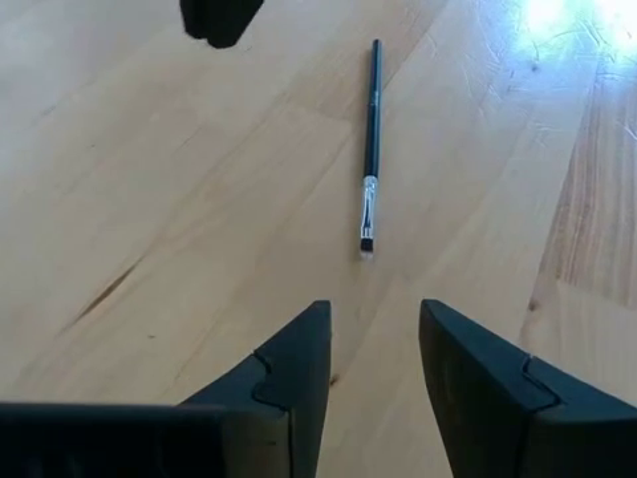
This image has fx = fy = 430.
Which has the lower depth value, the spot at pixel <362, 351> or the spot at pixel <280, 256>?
The spot at pixel <362, 351>
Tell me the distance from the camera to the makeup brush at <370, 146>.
7.6in
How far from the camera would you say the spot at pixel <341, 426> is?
5.0in
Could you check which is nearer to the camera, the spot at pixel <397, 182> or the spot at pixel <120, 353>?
The spot at pixel <120, 353>
